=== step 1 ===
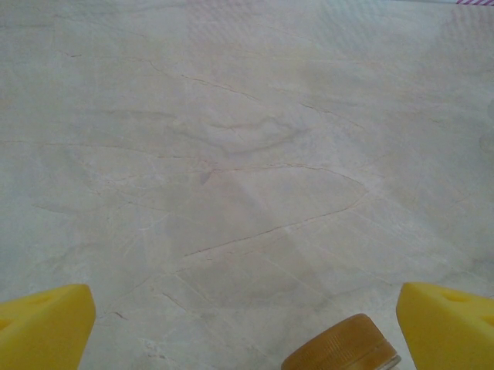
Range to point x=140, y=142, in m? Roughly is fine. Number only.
0.20
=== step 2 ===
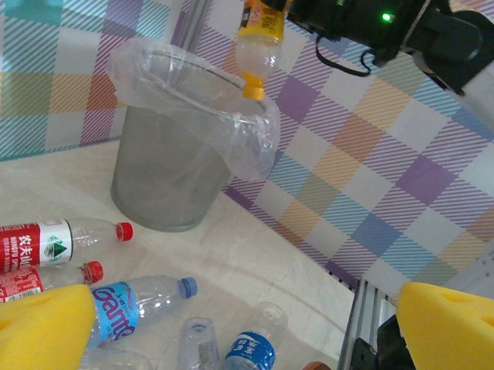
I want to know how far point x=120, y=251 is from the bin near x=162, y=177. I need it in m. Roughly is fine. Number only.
0.15
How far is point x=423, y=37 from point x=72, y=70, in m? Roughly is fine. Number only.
0.61
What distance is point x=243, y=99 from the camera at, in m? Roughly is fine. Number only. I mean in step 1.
0.24
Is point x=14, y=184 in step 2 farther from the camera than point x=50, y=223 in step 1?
yes
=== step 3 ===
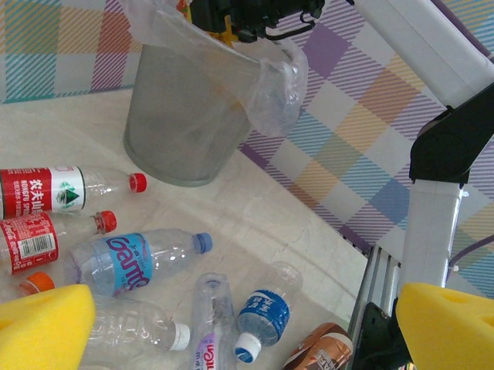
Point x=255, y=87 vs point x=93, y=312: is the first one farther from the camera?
yes
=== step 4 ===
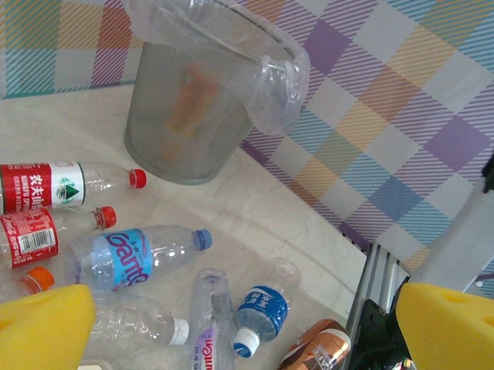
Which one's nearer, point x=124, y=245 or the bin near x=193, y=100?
point x=124, y=245
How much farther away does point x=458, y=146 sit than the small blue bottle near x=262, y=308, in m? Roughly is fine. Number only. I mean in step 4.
0.22
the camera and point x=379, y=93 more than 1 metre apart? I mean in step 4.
no
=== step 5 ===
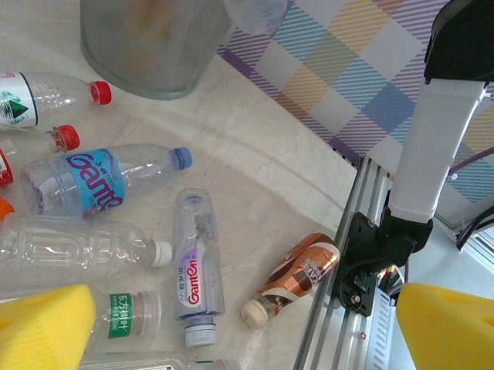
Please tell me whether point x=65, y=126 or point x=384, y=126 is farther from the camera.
point x=384, y=126
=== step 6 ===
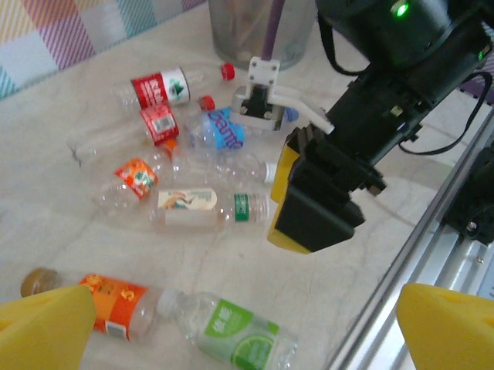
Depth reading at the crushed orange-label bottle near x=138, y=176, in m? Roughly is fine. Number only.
0.43
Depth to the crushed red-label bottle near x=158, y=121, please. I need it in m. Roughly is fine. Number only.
0.48
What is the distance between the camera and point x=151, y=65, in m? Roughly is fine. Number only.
0.64
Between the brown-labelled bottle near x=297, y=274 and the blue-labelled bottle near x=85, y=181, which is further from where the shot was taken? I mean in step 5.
brown-labelled bottle
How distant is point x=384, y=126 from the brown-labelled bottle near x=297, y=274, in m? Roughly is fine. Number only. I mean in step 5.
0.47
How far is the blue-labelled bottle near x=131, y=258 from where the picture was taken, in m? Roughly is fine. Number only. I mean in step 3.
0.36
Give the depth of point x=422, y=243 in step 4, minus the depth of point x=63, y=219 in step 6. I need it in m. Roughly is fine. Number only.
0.29
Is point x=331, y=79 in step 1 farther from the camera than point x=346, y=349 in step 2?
no
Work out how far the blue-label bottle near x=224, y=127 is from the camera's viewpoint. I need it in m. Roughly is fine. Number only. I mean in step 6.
0.46
